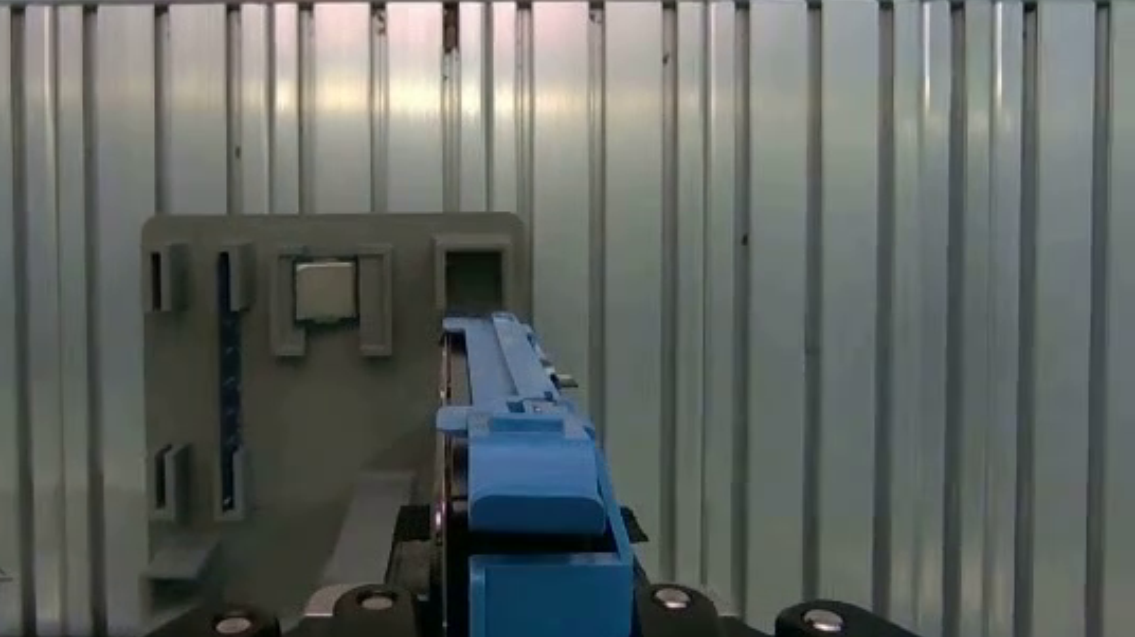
How far would I have to move to get from the grey holder fixture near (238,434) to the disk near (517,434) in a straight line?
(A) 14 inches (B) 6 inches (C) 4 inches (D) 9 inches
Answer: (A)
With the gripper opened to 2 inches, will the small square silver chip fit between the fingers?
(A) Yes (B) No
Answer: (A)
how far away is the small square silver chip from the camera in this shot
(A) 77 inches (B) 160 inches (C) 37 inches (D) 18 inches
Answer: (D)
